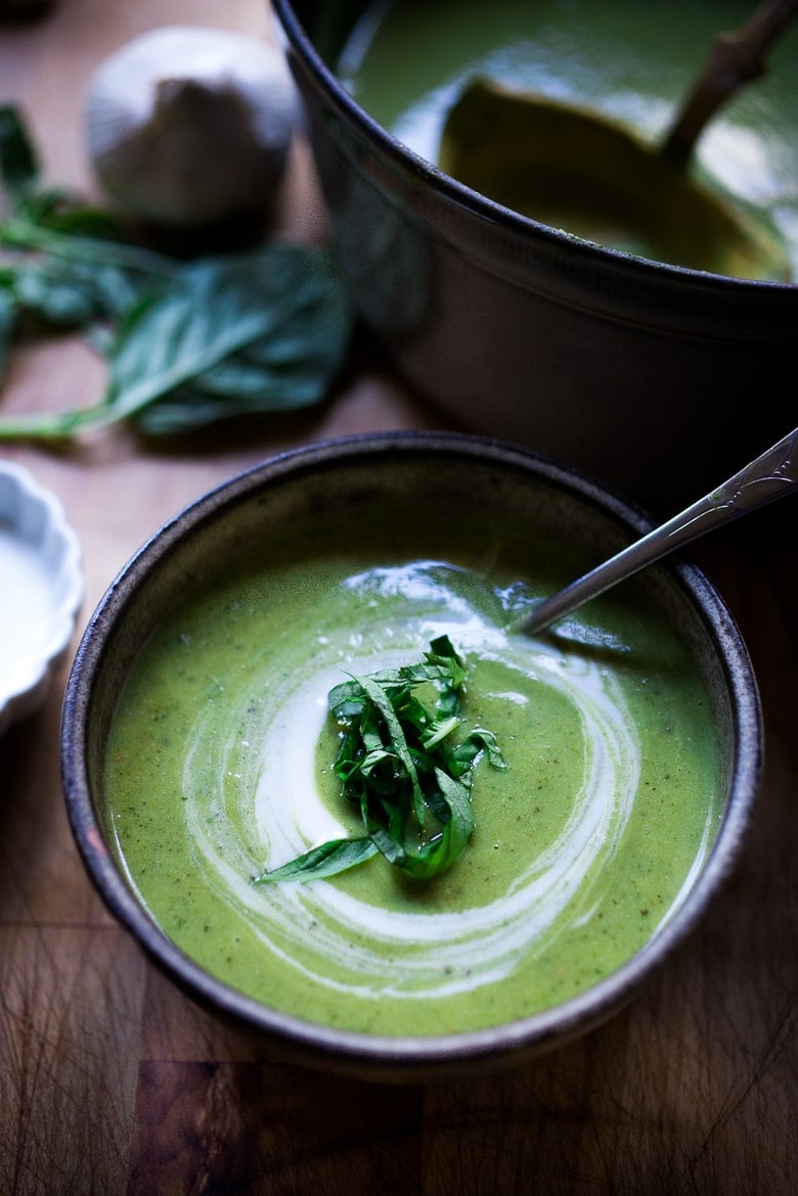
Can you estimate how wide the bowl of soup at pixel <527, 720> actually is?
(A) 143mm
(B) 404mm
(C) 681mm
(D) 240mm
(A)
